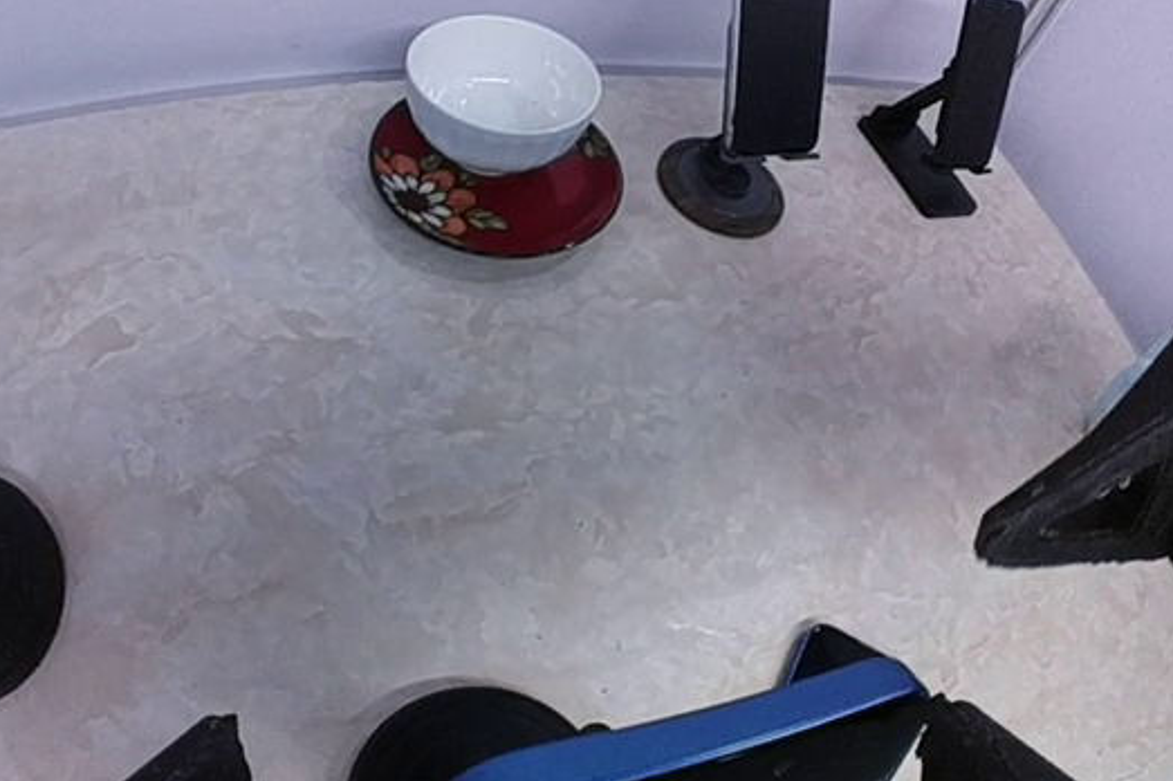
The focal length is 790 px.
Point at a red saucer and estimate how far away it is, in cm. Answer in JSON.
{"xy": [525, 214], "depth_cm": 47.5}
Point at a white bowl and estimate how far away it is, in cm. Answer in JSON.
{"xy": [508, 90], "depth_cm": 48.9}
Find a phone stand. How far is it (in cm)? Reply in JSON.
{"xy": [974, 84], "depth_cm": 53.4}
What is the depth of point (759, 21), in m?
0.431
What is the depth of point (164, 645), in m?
0.301
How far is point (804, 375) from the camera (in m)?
0.469
